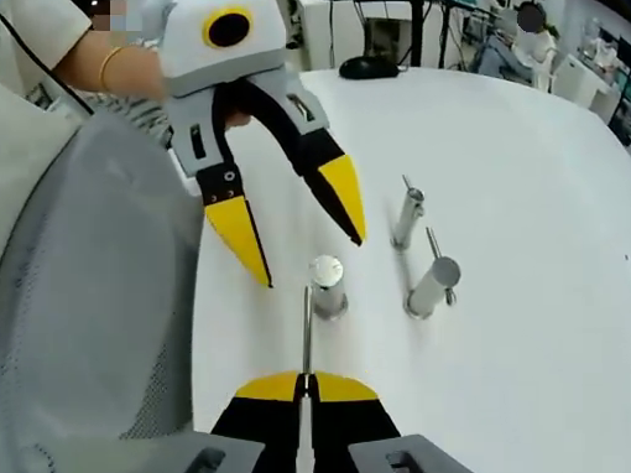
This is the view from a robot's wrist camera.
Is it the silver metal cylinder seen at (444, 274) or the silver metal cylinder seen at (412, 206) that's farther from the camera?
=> the silver metal cylinder seen at (412, 206)
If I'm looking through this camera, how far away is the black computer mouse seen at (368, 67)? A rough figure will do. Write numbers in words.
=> fourteen inches
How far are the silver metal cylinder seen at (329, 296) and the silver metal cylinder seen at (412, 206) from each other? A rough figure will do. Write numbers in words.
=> three inches
